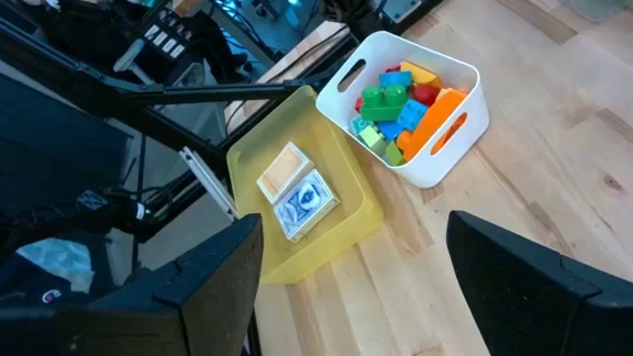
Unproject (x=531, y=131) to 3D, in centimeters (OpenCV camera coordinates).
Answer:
(23.8, -5.1, 38.3)

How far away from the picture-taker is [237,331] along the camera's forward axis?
8.5 centimetres

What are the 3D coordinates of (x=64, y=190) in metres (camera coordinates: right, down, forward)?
(-1.863, 0.093, 2.693)

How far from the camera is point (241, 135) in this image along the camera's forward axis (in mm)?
691

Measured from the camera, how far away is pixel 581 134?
35.0cm

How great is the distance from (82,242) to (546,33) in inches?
121.77

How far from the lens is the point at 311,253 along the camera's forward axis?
0.439m

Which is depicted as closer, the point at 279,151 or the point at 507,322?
the point at 507,322

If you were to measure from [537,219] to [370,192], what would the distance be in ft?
0.608

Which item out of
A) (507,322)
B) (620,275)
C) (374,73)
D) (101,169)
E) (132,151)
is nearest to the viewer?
(507,322)

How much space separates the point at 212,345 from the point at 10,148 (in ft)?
10.530

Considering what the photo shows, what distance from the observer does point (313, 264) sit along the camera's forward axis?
466 mm

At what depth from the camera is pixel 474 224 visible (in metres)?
0.092

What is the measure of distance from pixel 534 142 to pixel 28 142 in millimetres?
3235

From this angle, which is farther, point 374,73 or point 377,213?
point 374,73

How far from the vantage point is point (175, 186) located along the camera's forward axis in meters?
0.777

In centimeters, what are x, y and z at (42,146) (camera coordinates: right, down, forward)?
(-203.1, -23.2, 269.7)

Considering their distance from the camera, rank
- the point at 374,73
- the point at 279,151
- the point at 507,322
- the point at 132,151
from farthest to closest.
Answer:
1. the point at 132,151
2. the point at 279,151
3. the point at 374,73
4. the point at 507,322

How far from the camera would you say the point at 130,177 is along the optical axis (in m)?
3.208

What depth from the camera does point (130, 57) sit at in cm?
172.7

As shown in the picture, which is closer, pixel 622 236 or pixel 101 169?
pixel 622 236

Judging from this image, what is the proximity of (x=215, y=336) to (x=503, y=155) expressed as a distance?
396mm

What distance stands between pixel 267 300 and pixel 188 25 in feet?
4.983
